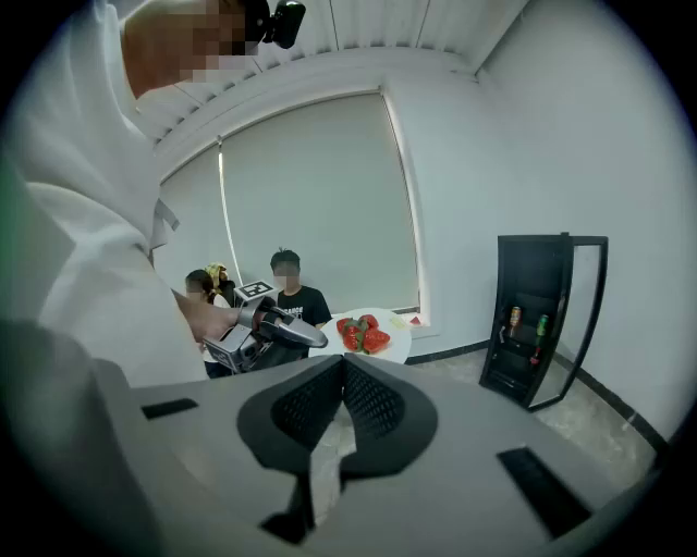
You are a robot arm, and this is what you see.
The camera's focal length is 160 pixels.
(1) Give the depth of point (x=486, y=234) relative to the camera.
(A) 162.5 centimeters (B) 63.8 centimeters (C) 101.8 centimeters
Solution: C
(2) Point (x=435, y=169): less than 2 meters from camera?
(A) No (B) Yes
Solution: B
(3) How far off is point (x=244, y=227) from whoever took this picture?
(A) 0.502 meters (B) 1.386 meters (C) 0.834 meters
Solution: B
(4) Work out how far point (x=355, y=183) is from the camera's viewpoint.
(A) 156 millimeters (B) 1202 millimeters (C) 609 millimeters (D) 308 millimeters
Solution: B
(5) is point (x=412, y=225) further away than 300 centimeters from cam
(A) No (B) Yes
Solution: A
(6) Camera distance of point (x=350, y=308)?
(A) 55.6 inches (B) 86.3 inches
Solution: A
